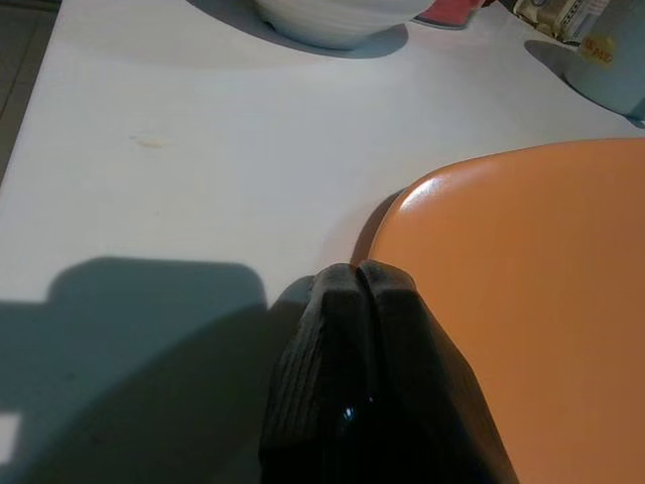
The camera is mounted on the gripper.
Guess how far the surface at 557,33 is from the lens.
Approximately 44 centimetres.
What's the camera's distance to the surface at 409,203?
The depth is 14 centimetres.
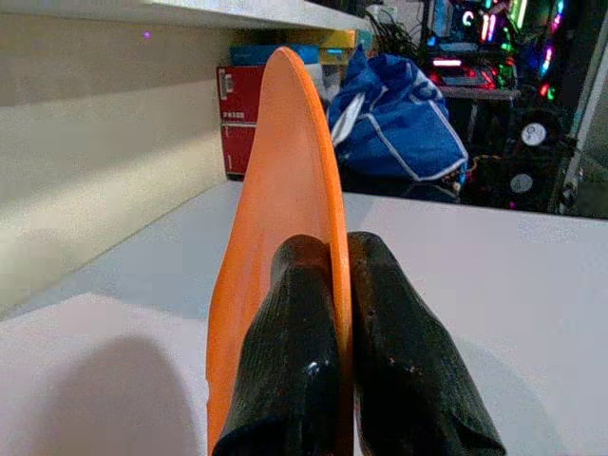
Guess how far the surface at 60,271 is from the lens.
Approximately 49 centimetres.
What's the camera's distance to the surface at 9,427?
The depth is 27 centimetres.
